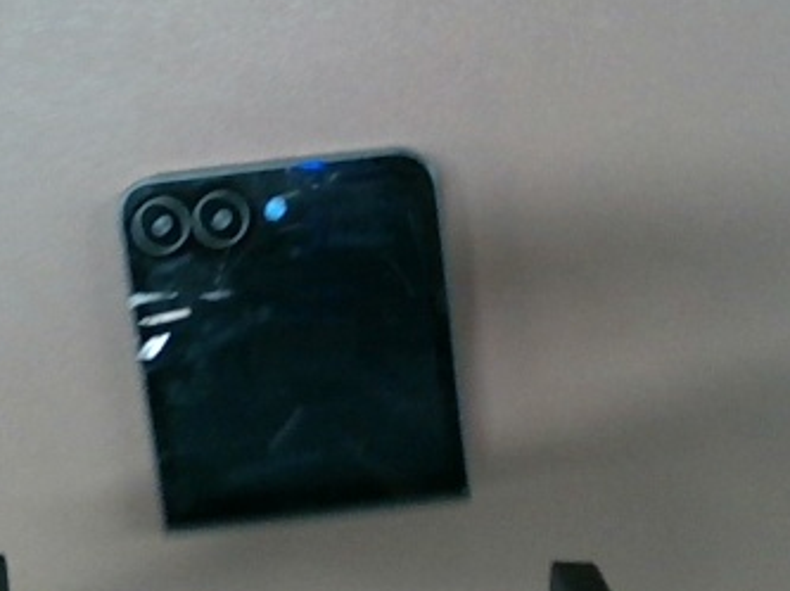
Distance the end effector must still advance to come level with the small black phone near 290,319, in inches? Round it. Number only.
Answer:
2
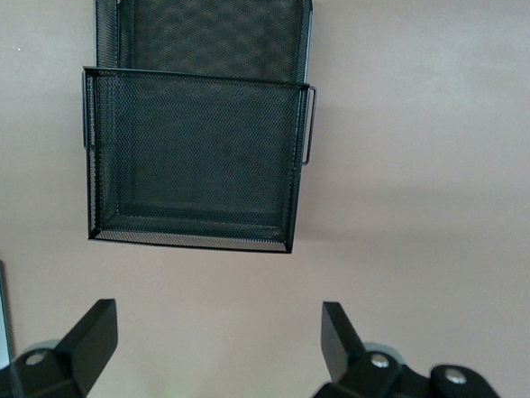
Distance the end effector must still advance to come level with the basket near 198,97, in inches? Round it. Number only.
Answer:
15
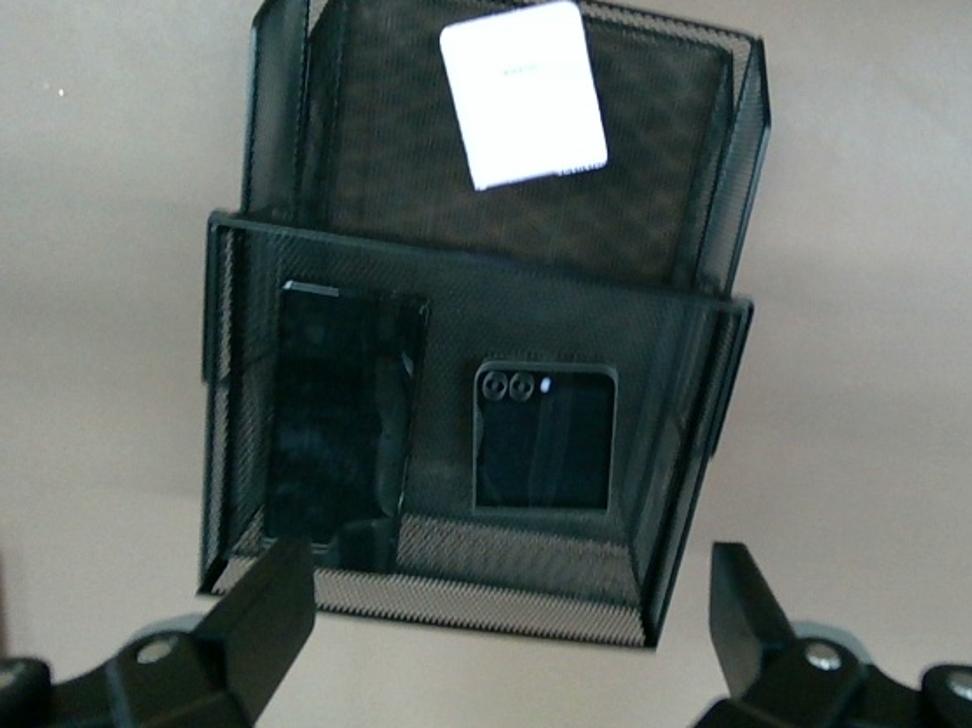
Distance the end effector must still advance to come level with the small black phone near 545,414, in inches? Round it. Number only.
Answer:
7
